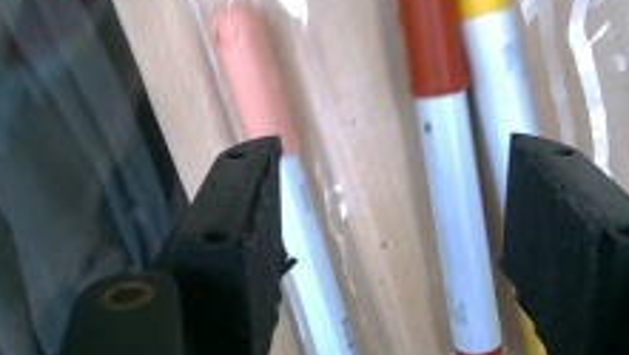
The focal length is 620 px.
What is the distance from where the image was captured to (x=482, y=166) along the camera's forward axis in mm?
183

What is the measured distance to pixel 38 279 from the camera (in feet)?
0.772

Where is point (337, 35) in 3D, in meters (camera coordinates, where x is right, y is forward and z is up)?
(0.007, 0.185, 0.043)

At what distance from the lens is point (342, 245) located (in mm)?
201

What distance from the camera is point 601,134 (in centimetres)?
18.2

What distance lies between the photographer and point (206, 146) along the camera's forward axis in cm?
19.8

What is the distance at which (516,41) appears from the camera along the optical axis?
0.564 feet

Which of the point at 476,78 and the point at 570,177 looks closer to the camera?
the point at 570,177

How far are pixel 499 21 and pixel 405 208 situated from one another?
0.064m

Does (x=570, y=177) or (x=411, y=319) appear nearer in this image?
(x=570, y=177)

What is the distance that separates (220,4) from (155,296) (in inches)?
5.31

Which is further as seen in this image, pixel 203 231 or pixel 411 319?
pixel 411 319

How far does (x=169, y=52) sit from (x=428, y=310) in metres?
0.117

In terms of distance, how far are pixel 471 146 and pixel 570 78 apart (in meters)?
0.038

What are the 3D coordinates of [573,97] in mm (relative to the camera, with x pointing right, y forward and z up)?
(78, 181, 24)

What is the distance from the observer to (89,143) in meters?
0.242

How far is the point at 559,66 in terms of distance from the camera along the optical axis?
0.179 m

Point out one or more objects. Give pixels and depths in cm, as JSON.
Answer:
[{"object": "red-capped white marker", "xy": [445, 151], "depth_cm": 17.4}, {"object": "yellow-capped marker", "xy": [502, 89], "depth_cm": 16.9}, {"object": "peach-capped marker", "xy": [320, 279], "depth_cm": 19.4}]
